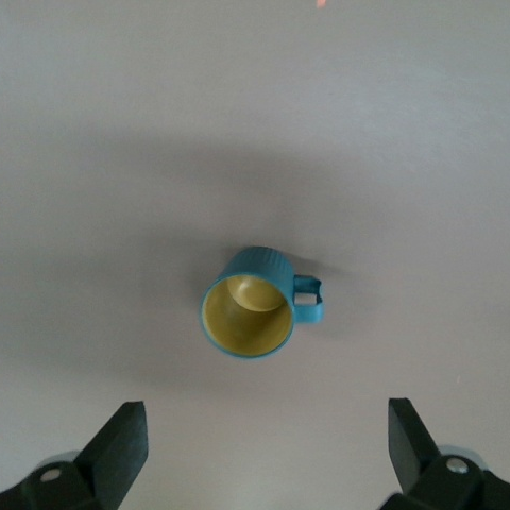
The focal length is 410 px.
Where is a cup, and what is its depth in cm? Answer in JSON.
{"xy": [251, 312], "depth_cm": 44.7}
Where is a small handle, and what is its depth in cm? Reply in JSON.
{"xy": [309, 313], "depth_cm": 37.0}
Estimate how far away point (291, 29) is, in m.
0.37
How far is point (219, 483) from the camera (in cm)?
52.4
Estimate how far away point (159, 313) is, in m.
0.46
